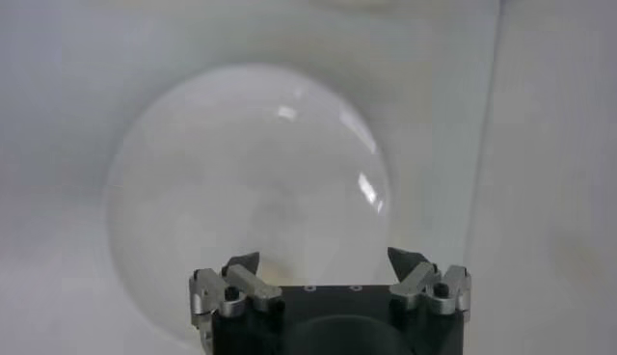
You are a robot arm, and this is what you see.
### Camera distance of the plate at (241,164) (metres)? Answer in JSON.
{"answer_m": 0.356}

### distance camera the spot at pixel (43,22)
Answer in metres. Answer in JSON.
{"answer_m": 0.291}

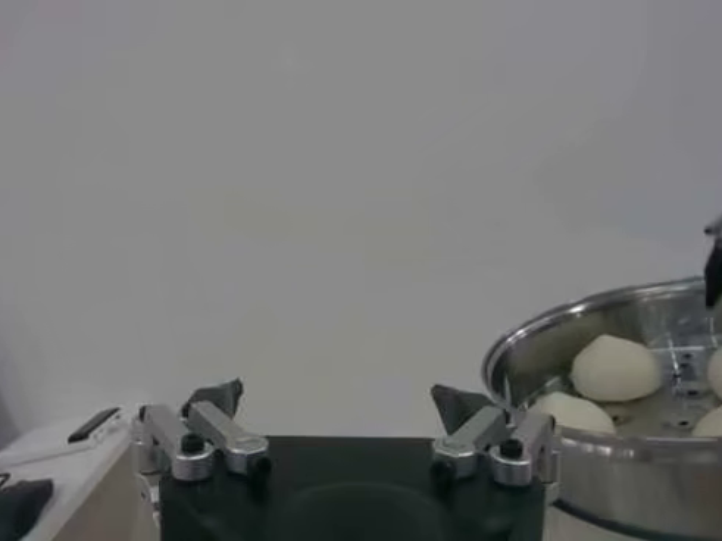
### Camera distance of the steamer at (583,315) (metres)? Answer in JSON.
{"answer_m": 0.535}

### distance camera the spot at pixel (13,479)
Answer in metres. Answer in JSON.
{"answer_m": 0.578}

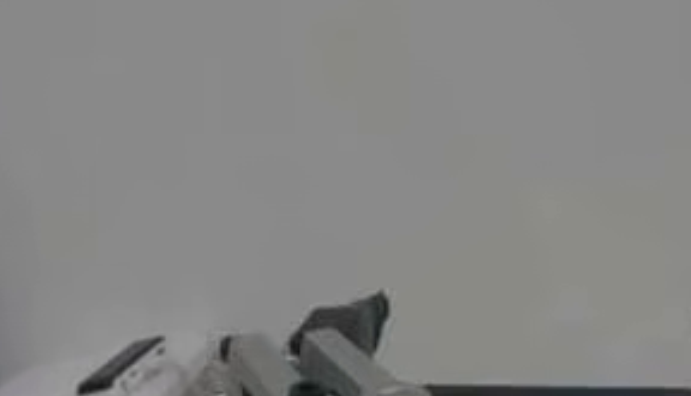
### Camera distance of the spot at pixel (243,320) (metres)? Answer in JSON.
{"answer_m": 0.791}

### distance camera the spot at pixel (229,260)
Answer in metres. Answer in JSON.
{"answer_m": 0.780}

